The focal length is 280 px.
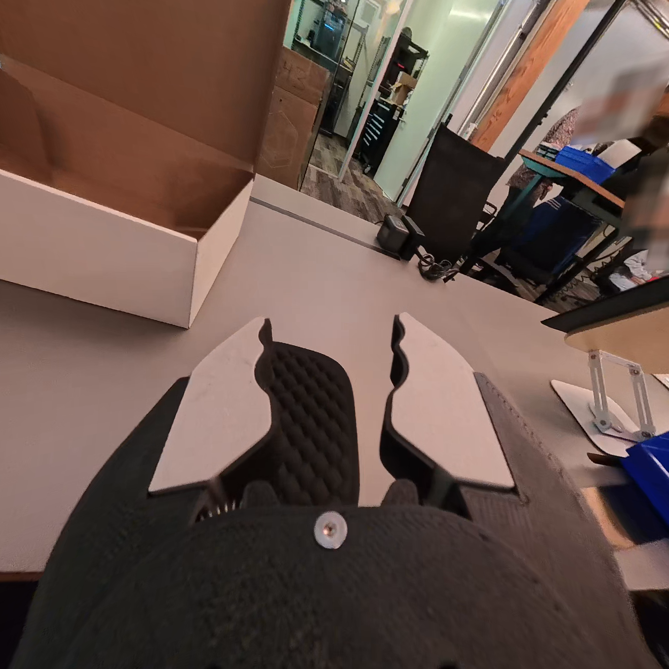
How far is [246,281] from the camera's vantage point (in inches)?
15.21

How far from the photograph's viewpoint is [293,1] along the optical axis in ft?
14.892

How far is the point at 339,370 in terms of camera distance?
0.317 metres

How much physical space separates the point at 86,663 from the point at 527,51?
11.342 feet

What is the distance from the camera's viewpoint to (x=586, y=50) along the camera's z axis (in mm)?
1329

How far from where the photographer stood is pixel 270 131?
96.99 inches

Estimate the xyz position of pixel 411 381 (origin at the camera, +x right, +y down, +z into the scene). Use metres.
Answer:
(0.024, 0.015, 0.088)

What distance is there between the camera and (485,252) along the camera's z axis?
257.9cm

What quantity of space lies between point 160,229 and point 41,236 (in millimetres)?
91

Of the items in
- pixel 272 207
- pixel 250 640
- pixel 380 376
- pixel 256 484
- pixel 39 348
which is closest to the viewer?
pixel 250 640

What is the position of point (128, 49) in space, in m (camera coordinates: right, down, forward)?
(-0.240, -0.331, 0.326)

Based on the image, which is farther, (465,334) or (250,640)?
(465,334)

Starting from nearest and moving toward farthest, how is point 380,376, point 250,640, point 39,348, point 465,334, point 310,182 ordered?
1. point 250,640
2. point 39,348
3. point 380,376
4. point 465,334
5. point 310,182

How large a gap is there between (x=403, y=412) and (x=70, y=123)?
547mm

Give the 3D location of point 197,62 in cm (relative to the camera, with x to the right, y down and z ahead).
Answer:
(-16.3, -32.2, 33.2)

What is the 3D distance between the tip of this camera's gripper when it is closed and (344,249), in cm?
48.2

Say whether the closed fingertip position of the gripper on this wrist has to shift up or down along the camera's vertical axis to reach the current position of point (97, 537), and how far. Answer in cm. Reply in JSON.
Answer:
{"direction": "down", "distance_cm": 4.6}

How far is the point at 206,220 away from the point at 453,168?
3.633 feet

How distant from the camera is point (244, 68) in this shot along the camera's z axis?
1.096 ft

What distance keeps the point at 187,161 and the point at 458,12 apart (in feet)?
16.992

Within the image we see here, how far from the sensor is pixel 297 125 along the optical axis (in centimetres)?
244.1

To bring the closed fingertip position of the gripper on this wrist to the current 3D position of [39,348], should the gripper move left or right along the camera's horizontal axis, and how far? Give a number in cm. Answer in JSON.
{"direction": "left", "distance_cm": 23.3}

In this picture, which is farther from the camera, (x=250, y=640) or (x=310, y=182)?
(x=310, y=182)

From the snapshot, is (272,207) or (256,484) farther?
(272,207)

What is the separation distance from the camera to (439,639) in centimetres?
3.8

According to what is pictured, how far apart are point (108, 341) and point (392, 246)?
0.593 meters

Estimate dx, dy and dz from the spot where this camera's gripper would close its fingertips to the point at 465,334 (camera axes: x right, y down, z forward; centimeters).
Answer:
(25.8, 0.7, 40.5)
